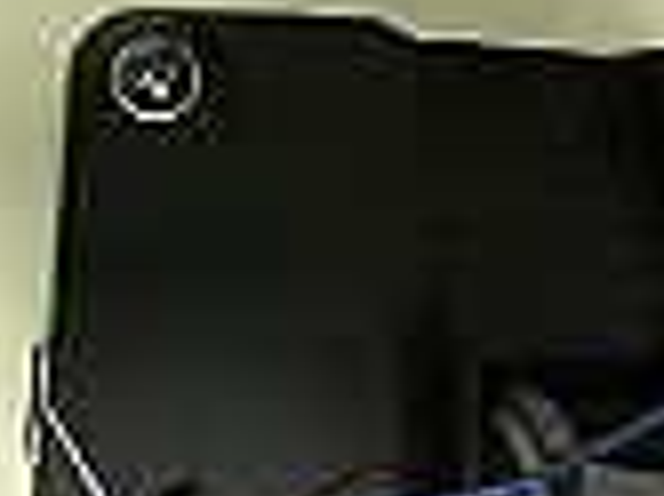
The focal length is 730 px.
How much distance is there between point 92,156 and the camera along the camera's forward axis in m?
0.440

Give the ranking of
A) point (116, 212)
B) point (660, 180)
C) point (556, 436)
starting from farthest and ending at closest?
point (660, 180) → point (116, 212) → point (556, 436)

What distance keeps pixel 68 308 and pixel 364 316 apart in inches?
6.88

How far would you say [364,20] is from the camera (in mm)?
487

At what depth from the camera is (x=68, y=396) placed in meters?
0.418

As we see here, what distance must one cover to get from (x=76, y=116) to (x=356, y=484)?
274 mm

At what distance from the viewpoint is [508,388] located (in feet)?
1.293

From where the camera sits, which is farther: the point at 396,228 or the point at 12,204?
the point at 12,204

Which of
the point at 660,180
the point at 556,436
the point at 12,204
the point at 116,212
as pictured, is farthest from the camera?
the point at 12,204

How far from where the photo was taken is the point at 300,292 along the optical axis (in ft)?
1.463

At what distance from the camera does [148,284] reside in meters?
0.436

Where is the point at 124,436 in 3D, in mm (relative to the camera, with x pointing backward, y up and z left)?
(-418, -106, 118)

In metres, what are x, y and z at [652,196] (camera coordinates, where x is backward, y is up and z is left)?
(-0.536, 0.039, -0.234)

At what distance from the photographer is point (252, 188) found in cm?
45.6

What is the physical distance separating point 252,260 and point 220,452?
112mm

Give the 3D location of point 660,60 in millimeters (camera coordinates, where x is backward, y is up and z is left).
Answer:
(-538, 140, -243)

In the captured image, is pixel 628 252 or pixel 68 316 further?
pixel 628 252

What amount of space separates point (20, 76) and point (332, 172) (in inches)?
16.55

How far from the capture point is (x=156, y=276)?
43.7cm

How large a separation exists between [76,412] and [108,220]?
0.112 m

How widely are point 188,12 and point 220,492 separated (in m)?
0.297

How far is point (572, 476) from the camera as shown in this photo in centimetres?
33.7

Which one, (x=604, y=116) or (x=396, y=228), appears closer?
(x=396, y=228)
